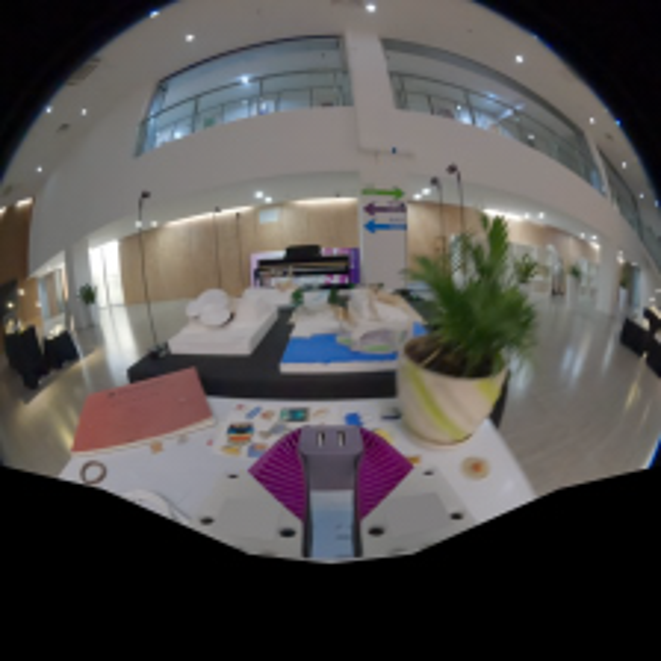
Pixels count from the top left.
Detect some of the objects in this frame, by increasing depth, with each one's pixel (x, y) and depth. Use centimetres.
1. potted green plant: [479, 317]; 28.0 cm
2. round beige coaster: [473, 467]; 31.2 cm
3. small colorful card: [258, 450]; 38.8 cm
4. small colorful card: [237, 432]; 42.6 cm
5. red book: [160, 408]; 45.9 cm
6. small colorful card: [290, 414]; 48.5 cm
7. blue cloth: [320, 349]; 75.7 cm
8. black microphone stand: [160, 349]; 82.1 cm
9. white pillow: [213, 314]; 88.5 cm
10. directional arrow sign: [373, 225]; 324.6 cm
11. potted green plant: [526, 267]; 360.9 cm

